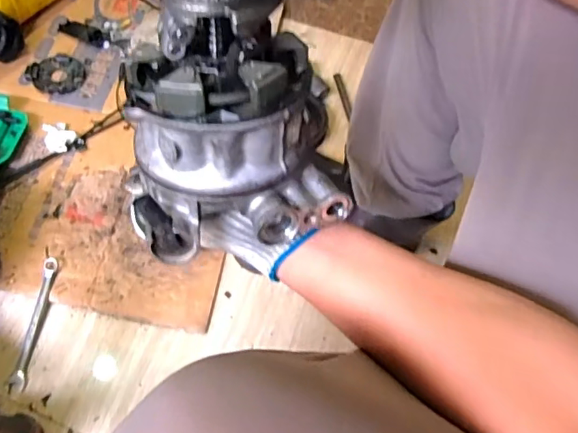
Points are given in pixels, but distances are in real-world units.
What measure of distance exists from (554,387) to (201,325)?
50.5 cm

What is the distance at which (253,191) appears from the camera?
307mm

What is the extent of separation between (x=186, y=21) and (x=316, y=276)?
0.18 m

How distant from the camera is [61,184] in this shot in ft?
2.60

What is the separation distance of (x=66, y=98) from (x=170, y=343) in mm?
471

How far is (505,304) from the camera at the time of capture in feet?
1.05

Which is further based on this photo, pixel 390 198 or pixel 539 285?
pixel 390 198

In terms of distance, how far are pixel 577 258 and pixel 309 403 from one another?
237 mm

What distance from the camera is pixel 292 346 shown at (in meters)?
0.72

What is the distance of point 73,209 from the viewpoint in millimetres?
777

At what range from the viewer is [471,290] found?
0.33 meters

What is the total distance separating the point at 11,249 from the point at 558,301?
0.69m

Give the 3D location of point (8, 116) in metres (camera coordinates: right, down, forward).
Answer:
(-0.464, -0.164, 0.816)

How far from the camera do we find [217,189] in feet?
0.98

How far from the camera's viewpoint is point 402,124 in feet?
1.72

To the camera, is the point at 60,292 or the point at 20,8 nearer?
the point at 60,292

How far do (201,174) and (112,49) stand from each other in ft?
2.48

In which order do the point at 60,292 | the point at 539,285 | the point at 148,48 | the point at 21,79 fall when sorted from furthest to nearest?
1. the point at 21,79
2. the point at 60,292
3. the point at 539,285
4. the point at 148,48

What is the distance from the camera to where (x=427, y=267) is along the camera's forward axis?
34.3cm

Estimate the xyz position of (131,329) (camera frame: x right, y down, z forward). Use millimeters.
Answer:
(-217, 153, 711)

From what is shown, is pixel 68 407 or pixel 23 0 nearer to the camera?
pixel 68 407

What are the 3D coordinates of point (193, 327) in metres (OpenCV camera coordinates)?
(-0.132, 0.149, 0.716)

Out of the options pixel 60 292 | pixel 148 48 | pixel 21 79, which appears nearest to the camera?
pixel 148 48
